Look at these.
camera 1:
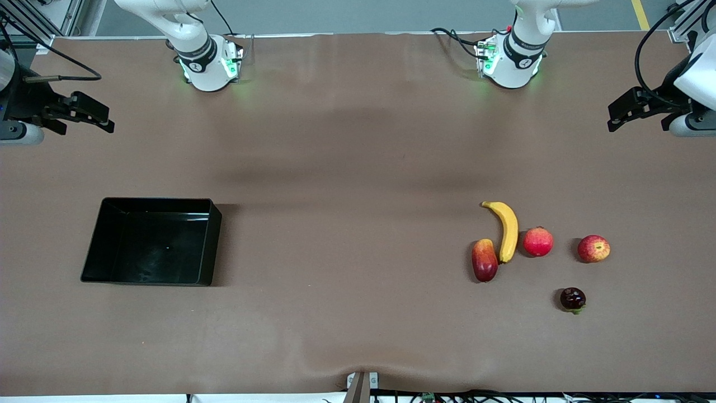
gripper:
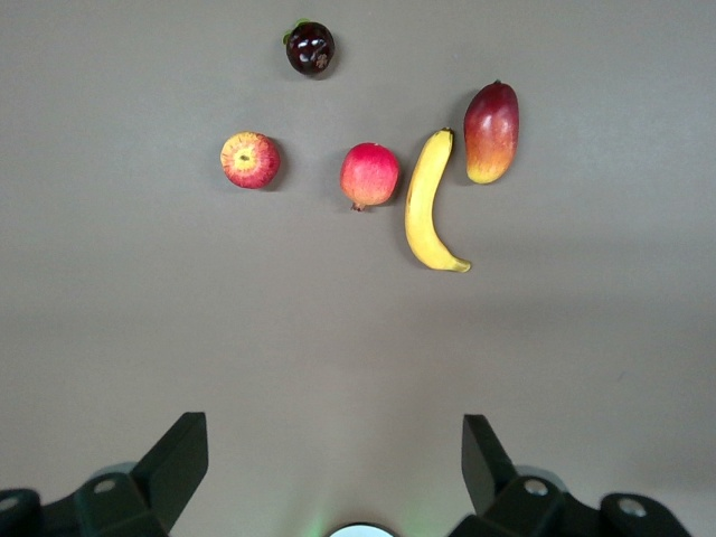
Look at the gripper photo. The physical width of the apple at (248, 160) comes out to 74 mm.
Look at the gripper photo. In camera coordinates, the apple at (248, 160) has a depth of 542 mm.
